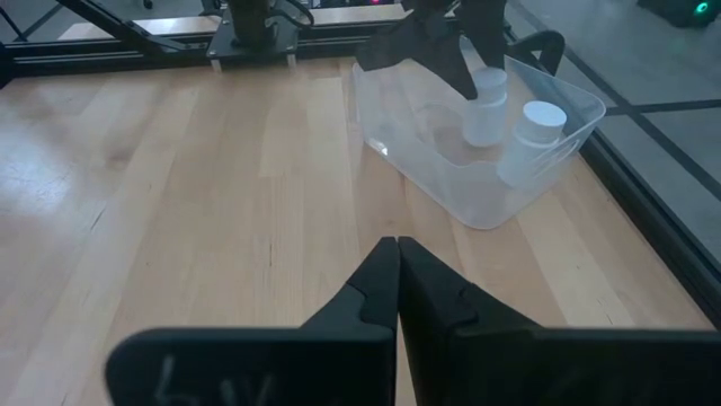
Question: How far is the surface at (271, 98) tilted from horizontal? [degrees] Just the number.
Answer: 0

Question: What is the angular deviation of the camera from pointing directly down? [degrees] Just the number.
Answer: 43

